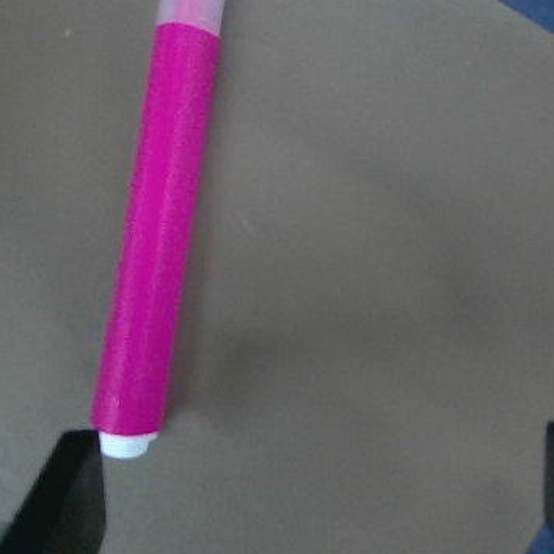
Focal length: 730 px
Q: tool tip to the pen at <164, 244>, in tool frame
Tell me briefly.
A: 0.035 m to the left, 0.043 m up and 0.009 m forward, gripper frame.
